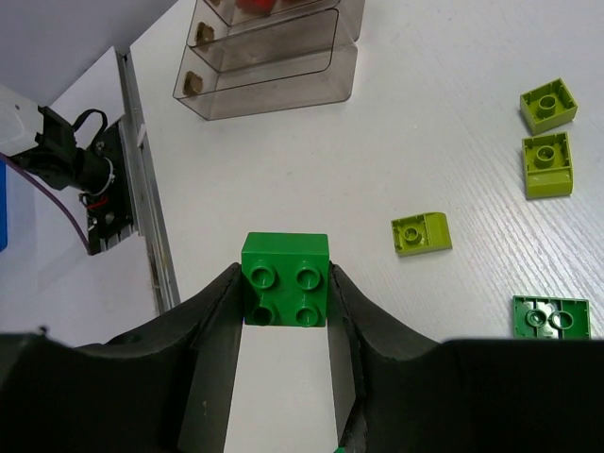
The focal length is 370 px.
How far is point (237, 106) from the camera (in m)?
0.498
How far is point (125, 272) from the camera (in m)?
0.541
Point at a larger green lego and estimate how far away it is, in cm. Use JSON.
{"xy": [540, 316], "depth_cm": 27.9}
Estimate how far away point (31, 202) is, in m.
0.737
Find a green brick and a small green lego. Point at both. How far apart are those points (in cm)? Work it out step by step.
Green brick: at (284, 264), depth ≈ 13.1 cm
Small green lego: at (422, 233), depth ≈ 33.7 cm
Offset in the image plane ≈ 11.6 cm
Depth offset = 33.7 − 13.1 = 20.6 cm
Distance = √(offset in the image plane² + depth offset²) = √(11.6² + 20.6²) = 23.6 cm
